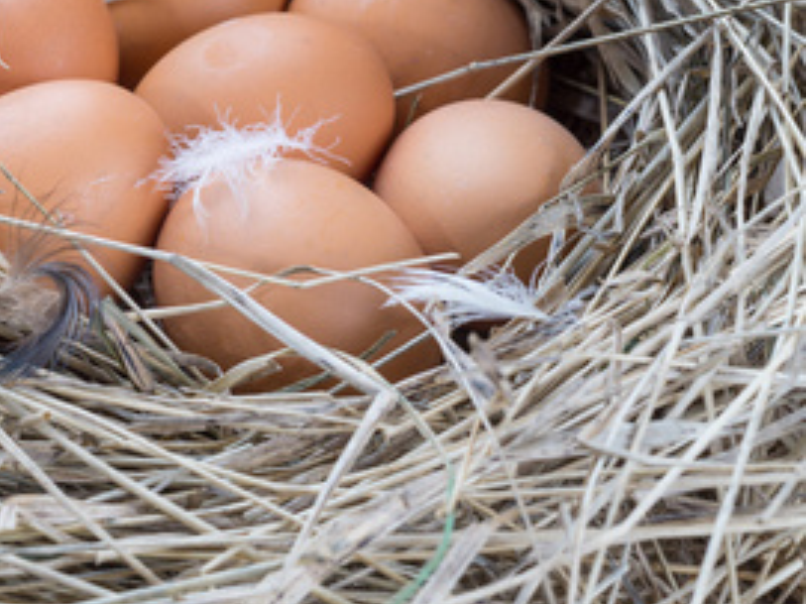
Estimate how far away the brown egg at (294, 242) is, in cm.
46.3
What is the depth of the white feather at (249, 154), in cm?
47.7
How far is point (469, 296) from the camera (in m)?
0.44
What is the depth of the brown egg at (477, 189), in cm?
48.5
